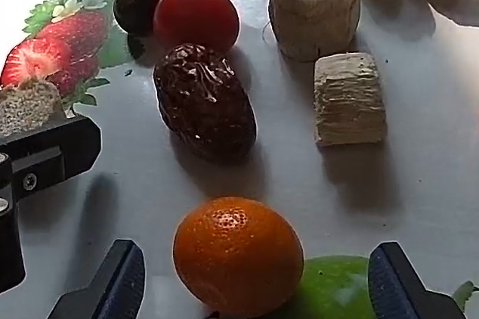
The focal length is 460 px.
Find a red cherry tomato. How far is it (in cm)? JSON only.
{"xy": [191, 13], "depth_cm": 16.1}
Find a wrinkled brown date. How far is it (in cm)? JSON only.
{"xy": [199, 92], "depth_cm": 14.1}
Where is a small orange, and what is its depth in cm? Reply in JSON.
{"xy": [237, 252], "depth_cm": 10.5}
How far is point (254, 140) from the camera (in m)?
0.146
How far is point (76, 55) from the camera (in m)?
0.194
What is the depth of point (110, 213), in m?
0.148
